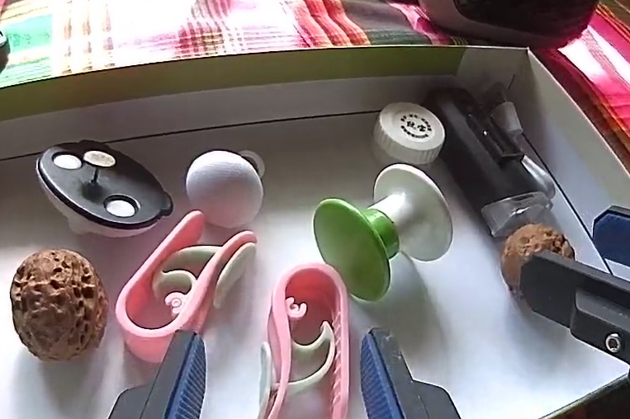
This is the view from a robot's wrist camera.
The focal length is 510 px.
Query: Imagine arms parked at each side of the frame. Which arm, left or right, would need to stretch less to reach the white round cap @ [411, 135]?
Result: right
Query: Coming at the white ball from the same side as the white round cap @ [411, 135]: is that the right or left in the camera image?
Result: right
